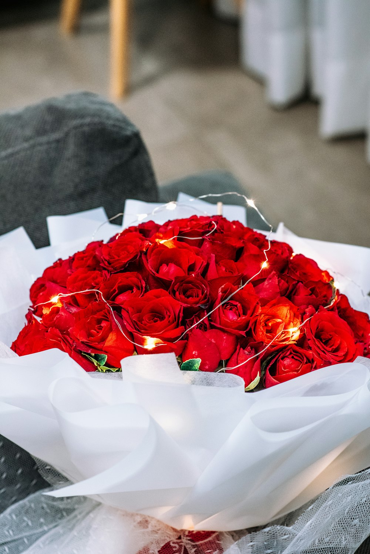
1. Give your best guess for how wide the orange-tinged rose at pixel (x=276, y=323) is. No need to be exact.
6 cm
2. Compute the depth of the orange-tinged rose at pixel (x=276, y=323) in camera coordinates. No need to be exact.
93 cm
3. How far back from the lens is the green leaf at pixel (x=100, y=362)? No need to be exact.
93 cm
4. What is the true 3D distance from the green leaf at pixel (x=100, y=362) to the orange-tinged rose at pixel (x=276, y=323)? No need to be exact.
20 cm
